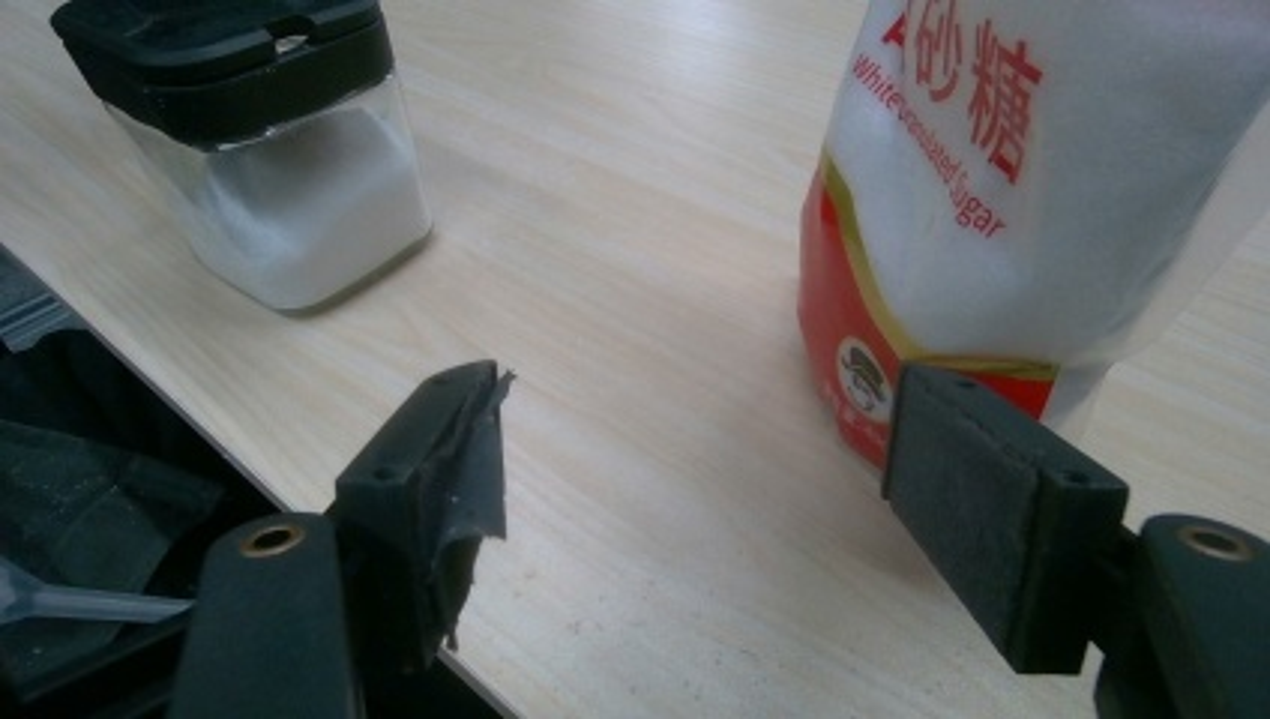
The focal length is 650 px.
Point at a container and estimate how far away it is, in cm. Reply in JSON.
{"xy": [250, 88], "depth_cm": 17.1}
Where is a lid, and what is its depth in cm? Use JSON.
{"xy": [217, 67], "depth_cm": 16.7}
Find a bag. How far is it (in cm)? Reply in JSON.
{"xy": [1016, 241], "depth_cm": 11.2}
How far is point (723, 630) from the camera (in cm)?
15.4
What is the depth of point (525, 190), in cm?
28.9
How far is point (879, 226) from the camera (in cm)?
15.0
